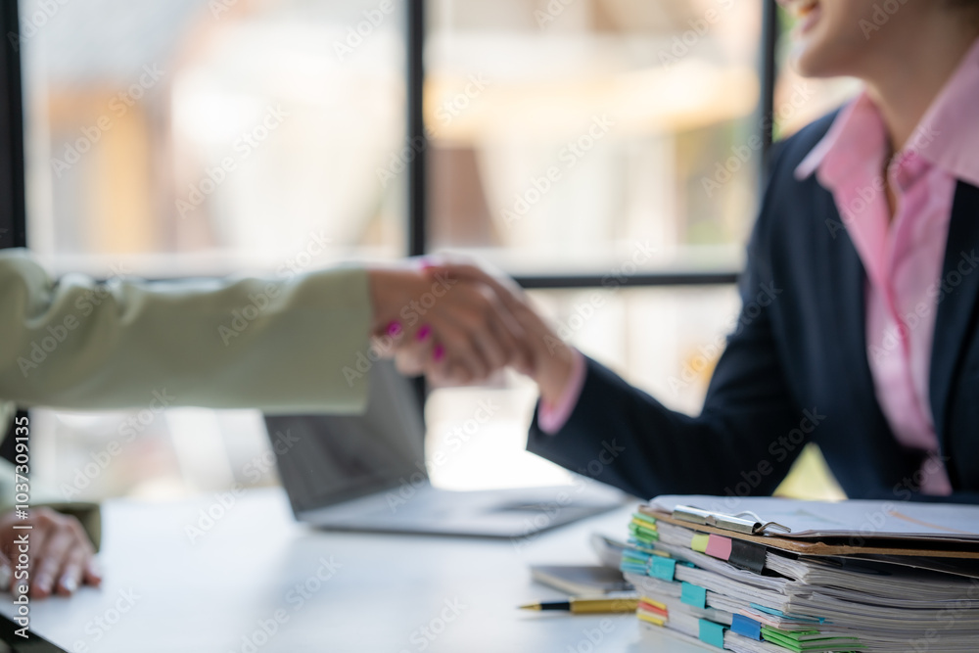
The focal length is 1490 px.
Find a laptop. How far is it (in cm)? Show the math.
Pixel: (397, 475)
Edge pixels: (271, 440), (621, 504)
Apparent span = √((621 − 271)² + (504 − 440)²) = 356 px
Real span ≈ 35.6 cm
Depth = focal length × real span ÷ apparent span = 1490 × 35.6 ÷ 356 = 149.0 cm
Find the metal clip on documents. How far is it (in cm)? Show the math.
Pixel: (727, 521)
Edge pixels: (673, 512), (791, 531)
Apparent span = √((791 − 673)² + (531 − 512)²) = 120 px
Real span ≈ 8.7 cm
Depth = focal length × real span ÷ apparent span = 1490 × 8.7 ÷ 120 = 108.0 cm
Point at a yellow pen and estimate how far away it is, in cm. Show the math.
Pixel: (588, 605)
Edge pixels: (520, 607), (638, 604)
Apparent span = √((638 − 520)² + (607 − 604)²) = 118 px
Real span ≈ 9.4 cm
Depth = focal length × real span ÷ apparent span = 1490 × 9.4 ÷ 118 = 118.7 cm
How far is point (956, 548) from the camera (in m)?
1.055
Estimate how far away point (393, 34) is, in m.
1.790
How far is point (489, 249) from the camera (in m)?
1.941
